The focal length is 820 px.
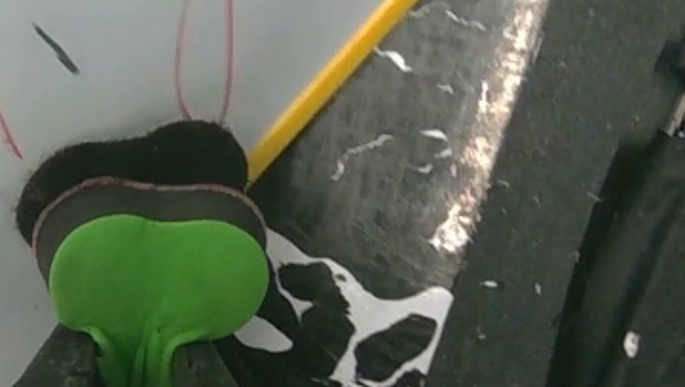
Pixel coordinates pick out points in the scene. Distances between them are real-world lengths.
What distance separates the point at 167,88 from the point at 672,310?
0.350 ft

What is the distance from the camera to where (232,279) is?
12.3 centimetres

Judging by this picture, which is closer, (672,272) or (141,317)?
(141,317)

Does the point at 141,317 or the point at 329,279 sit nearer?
the point at 141,317

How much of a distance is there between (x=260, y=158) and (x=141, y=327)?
5.3cm

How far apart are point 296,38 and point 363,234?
0.040m

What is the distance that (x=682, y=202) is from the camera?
6.82 inches

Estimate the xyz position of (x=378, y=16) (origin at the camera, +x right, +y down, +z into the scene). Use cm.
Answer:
(0.6, -3.4, 16.4)

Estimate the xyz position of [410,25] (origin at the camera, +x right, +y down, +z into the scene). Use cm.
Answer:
(1.2, -3.2, 16.5)

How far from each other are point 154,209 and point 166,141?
4.2 cm

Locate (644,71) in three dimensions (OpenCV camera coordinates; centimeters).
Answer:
(5.4, -2.2, 17.0)

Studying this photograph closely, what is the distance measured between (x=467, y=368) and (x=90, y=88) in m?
0.095

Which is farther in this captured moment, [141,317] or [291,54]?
[291,54]

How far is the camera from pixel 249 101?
164mm

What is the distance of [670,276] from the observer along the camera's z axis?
0.571 ft

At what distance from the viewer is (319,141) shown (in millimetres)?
166

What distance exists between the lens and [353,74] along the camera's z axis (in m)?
0.165

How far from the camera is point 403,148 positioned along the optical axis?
167 millimetres

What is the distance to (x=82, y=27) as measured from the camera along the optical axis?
0.162 m

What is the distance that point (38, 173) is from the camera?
167 mm
